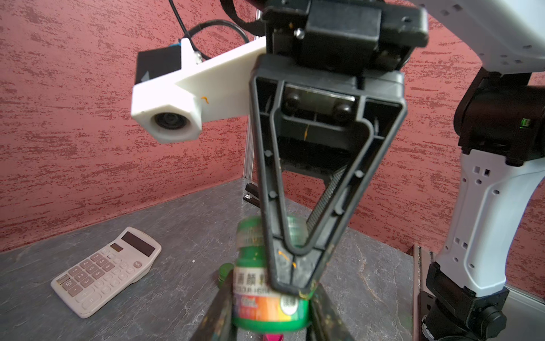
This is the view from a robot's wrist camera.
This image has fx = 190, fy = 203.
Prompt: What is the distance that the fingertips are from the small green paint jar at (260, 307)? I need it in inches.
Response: The gap is 1.2 in.

